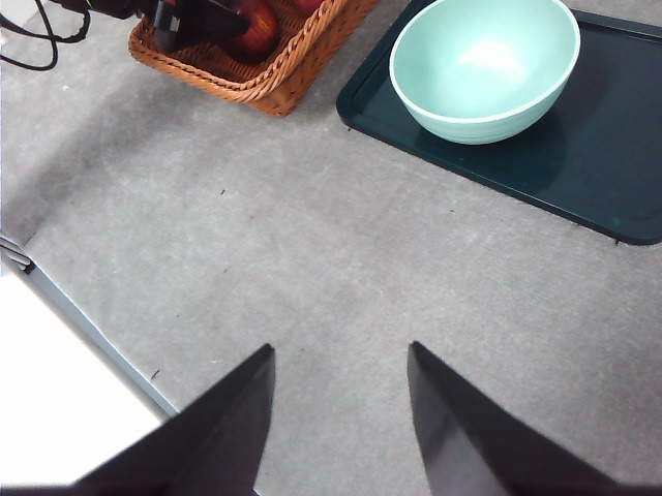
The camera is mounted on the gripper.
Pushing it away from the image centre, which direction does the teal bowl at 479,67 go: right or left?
right

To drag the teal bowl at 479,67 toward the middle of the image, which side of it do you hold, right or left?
left

